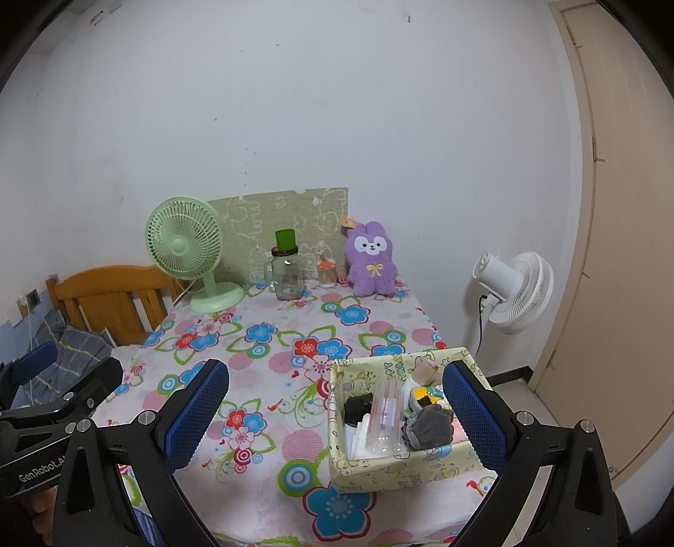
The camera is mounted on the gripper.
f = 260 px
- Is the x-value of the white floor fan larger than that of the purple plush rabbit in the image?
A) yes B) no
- A
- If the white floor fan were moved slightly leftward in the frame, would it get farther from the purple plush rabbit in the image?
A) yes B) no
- B
